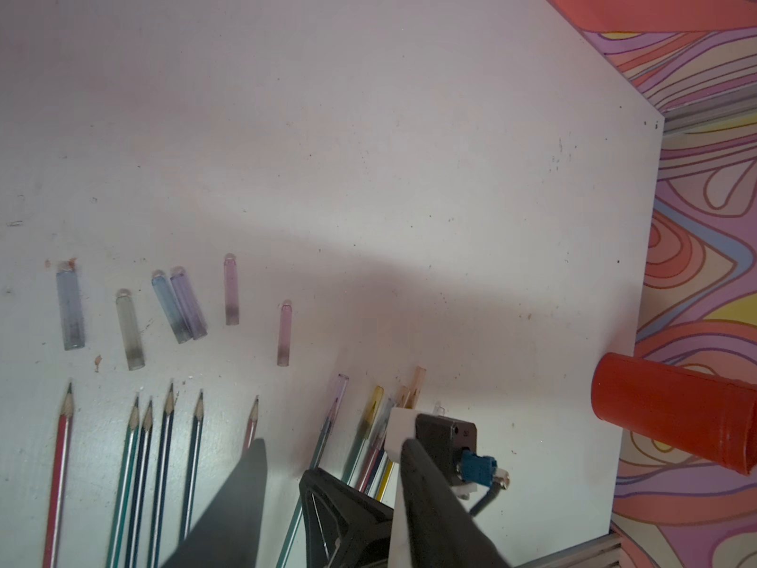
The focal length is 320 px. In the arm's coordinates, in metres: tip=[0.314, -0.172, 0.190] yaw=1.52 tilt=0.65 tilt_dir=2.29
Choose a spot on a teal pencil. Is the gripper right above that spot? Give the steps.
Teal pencil: at (131, 439)
Where the gripper would land: (227, 341)
Error right in the picture ≈ -0.065 m
Error up in the picture ≈ -0.057 m
Picture right, in the arm's axes = (cos(yaw), sin(yaw)) = (cos(1.52), sin(1.52)) = (0.051, 0.999)
Picture up, in the arm's axes = (-sin(yaw), cos(yaw)) = (-0.999, 0.051)
Move = error right * picture right + error up * picture up = -0.065 * (0.051, 0.999) + (-0.057) * (-0.999, 0.051) = (0.054, -0.068) m
Target = tip + move = (0.314, -0.172) + (0.054, -0.068) = (0.368, -0.240) m
Length of the move = sqrt(0.054^2 + (-0.068)^2) = 0.087 m
Lined up (within 0.02 m)? 0.087 >= 0.02, so no
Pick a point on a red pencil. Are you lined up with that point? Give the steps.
Red pencil: at (65, 424)
Where the gripper would land: (227, 341)
Error right in the picture ≈ -0.101 m
Error up in the picture ≈ -0.039 m
Picture right, in the arm's axes = (cos(yaw), sin(yaw)) = (cos(1.52), sin(1.52)) = (0.051, 0.999)
Picture up, in the arm's axes = (-sin(yaw), cos(yaw)) = (-0.999, 0.051)
Move = error right * picture right + error up * picture up = -0.101 * (0.051, 0.999) + (-0.039) * (-0.999, 0.051) = (0.034, -0.103) m
Target = tip + move = (0.314, -0.172) + (0.034, -0.103) = (0.348, -0.275) m
Length of the move = sqrt(0.034^2 + (-0.103)^2) = 0.108 m
Lined up (within 0.02 m)? 0.108 >= 0.02, so no
